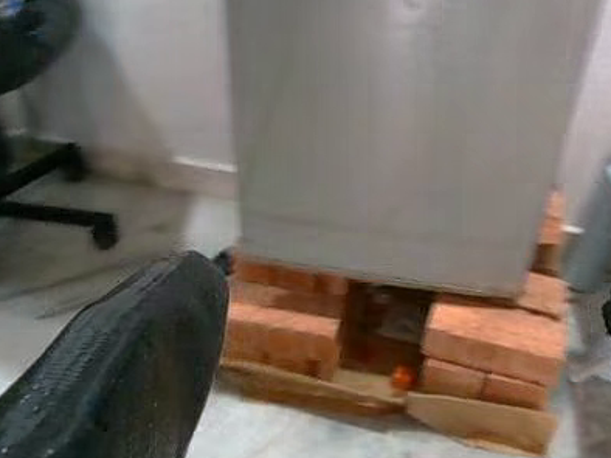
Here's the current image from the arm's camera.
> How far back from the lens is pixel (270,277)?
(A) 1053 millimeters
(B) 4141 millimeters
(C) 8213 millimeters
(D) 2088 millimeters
A
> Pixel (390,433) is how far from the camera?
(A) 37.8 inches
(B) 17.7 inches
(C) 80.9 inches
A
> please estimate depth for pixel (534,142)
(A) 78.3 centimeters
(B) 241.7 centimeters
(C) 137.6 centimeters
A
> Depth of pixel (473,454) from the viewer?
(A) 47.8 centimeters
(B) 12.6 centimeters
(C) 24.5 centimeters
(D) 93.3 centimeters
D
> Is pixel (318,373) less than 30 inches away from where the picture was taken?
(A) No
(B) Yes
A
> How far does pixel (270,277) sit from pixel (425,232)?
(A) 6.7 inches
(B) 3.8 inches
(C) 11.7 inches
C
